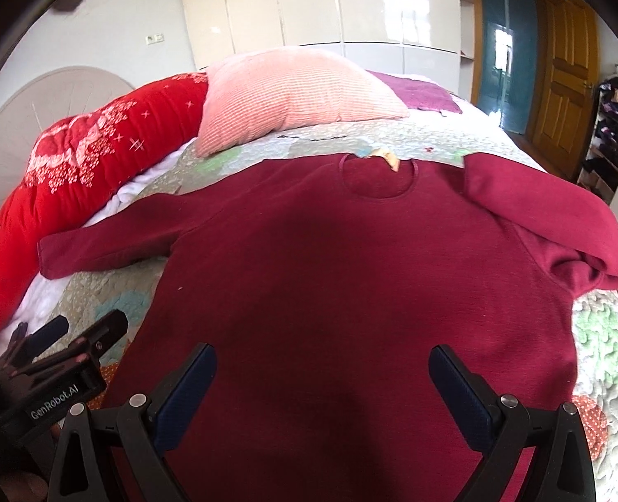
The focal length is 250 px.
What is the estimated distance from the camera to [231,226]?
0.792ft

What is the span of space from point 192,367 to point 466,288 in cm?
18.4

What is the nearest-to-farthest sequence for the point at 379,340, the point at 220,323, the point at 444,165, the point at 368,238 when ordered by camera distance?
the point at 379,340 → the point at 220,323 → the point at 368,238 → the point at 444,165

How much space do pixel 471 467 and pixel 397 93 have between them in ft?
2.487

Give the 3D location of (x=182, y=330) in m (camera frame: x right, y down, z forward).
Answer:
(-0.095, 0.057, 0.167)

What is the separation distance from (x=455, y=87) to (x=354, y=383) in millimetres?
2169

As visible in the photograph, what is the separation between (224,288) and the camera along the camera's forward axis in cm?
18.9

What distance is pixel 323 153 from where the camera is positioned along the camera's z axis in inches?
14.12

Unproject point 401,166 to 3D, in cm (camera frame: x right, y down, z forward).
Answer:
(11.6, -11.0, 29.8)

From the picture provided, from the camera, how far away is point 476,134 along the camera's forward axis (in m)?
0.405

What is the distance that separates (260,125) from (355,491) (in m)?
0.495

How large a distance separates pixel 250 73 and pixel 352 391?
1.690 feet

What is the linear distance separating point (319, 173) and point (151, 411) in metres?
0.276

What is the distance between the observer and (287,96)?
1.285ft

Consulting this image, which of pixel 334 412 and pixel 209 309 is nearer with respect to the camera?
pixel 334 412

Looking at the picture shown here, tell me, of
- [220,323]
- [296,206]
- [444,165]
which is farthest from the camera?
[444,165]

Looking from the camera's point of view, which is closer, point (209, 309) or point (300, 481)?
point (300, 481)

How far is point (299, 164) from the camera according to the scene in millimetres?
314

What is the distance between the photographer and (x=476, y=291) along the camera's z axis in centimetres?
16.0

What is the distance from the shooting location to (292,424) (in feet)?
0.382

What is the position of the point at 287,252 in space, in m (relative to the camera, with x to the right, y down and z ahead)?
(-0.017, 0.001, 0.207)

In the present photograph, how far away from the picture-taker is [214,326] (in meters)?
0.167

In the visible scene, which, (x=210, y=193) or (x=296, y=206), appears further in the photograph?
(x=210, y=193)
